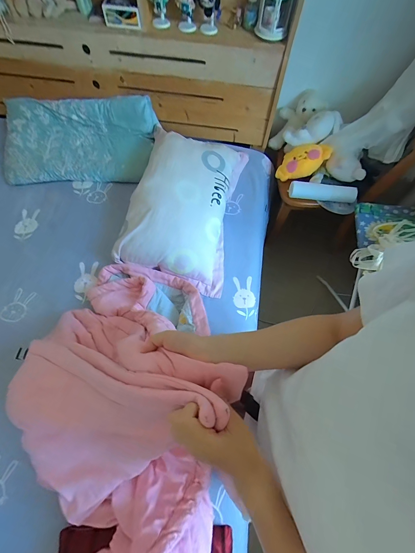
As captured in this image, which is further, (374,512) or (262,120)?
(262,120)

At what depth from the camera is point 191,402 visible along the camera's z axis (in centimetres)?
30.8

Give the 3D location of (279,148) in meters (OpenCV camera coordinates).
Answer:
(0.343, -0.615, 1.272)

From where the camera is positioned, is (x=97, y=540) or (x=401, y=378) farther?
(x=97, y=540)

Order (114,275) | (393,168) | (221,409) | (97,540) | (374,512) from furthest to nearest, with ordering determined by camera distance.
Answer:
(393,168)
(114,275)
(97,540)
(221,409)
(374,512)

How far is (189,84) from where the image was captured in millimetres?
1024

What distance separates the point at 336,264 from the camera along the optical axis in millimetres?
1373

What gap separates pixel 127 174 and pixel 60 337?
728 mm

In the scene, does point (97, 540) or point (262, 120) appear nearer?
point (97, 540)

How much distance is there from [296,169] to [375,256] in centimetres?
49.7

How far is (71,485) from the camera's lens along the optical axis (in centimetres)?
59.3

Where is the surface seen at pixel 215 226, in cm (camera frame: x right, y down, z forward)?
(2.8, -18.3, 98.3)

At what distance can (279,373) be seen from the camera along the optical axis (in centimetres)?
37.2

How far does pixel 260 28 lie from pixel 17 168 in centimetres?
105.7

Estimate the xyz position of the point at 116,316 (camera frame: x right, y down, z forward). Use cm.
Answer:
(-29.2, 12.9, 85.7)

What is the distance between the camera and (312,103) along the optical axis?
112.0cm

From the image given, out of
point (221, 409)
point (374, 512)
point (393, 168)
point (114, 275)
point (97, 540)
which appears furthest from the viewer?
point (393, 168)

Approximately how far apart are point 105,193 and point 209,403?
3.522 feet

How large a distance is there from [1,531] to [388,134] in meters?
1.861

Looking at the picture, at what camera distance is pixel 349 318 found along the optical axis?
375 millimetres

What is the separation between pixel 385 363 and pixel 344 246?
1219 mm

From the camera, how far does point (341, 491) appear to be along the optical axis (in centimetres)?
21.1

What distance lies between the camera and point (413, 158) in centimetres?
105.1
